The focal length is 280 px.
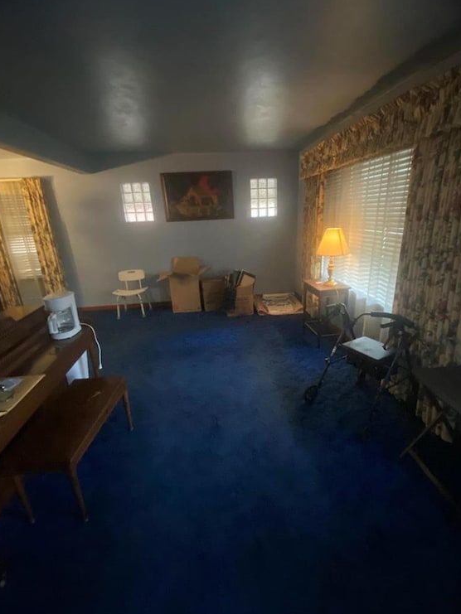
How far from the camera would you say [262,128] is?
10.3ft

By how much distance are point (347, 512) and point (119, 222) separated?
471cm

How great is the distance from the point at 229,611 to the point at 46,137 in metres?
4.23

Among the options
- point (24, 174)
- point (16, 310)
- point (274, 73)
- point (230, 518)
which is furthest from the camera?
point (24, 174)

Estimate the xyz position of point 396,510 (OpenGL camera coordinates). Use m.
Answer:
(0.88, -1.08, -1.42)

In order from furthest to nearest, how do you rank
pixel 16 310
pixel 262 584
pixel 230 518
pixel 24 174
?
1. pixel 24 174
2. pixel 16 310
3. pixel 230 518
4. pixel 262 584

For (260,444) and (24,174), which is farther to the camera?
(24,174)

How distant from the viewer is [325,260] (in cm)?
382

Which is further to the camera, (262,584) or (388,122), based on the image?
(388,122)

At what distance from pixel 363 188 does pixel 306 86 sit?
1155 millimetres

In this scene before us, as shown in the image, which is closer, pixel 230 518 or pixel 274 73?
pixel 230 518

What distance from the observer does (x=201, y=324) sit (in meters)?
4.15

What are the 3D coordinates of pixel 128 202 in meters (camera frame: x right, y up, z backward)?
(-1.64, 1.69, -4.62)

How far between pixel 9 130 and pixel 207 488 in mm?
3320

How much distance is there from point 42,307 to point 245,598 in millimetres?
2262

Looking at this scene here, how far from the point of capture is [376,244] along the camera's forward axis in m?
2.60

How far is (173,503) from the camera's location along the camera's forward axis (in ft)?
5.15

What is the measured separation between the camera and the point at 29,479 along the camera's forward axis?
1794 mm

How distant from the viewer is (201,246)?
481 centimetres

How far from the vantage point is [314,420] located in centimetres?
209

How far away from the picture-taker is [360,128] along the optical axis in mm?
2472

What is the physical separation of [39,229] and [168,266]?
1.96 metres

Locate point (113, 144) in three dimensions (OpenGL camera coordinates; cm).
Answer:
(-154, 215, -380)
